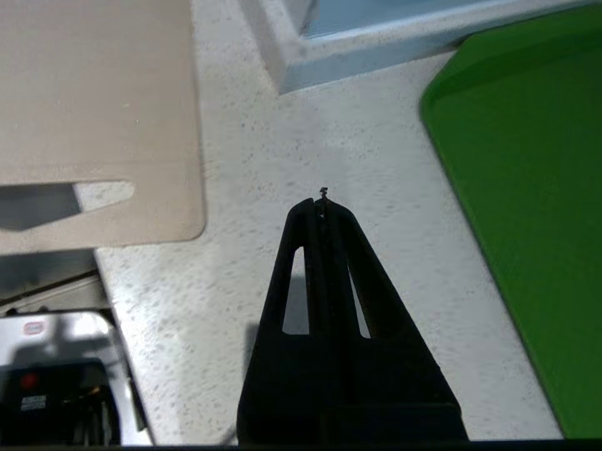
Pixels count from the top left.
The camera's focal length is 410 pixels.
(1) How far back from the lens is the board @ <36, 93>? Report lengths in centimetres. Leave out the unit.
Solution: 27.4
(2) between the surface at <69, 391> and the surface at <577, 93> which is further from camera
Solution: surface at <69, 391>
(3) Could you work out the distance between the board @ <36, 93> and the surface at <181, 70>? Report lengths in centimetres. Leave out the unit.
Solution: 10.3
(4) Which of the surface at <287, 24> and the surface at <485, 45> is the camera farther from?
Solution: surface at <485, 45>
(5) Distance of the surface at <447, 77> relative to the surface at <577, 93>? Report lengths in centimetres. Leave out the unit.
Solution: 14.9
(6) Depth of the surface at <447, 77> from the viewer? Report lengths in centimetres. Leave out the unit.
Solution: 34.5
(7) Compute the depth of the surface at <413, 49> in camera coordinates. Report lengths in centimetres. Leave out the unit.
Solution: 34.3
